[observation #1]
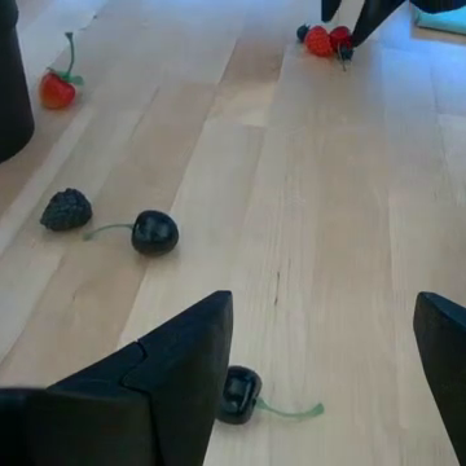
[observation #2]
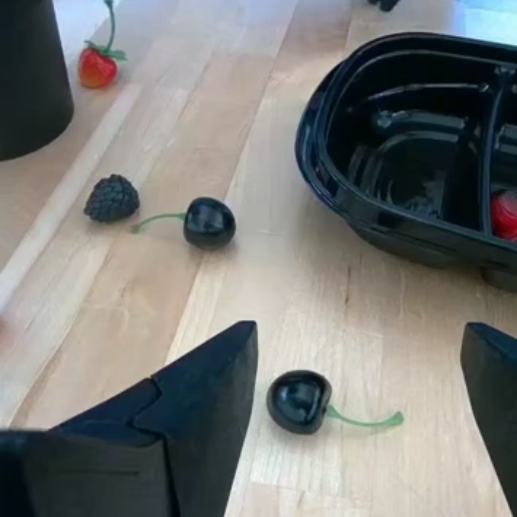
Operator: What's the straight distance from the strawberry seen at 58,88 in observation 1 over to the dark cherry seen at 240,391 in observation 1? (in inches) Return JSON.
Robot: {"answer_in": 10.2}
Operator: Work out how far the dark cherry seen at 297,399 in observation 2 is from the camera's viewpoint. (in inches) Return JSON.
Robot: {"answer_in": 7.1}
